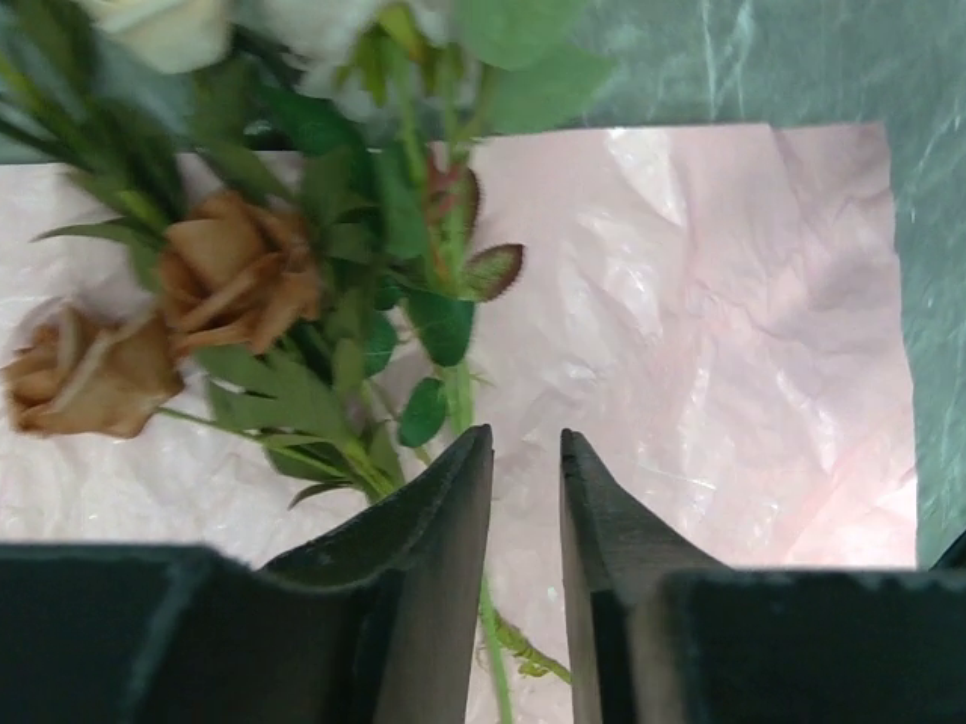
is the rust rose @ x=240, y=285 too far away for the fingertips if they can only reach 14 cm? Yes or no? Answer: No
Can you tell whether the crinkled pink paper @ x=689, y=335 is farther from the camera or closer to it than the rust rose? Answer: farther
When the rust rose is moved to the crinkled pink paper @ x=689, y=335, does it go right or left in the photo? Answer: right
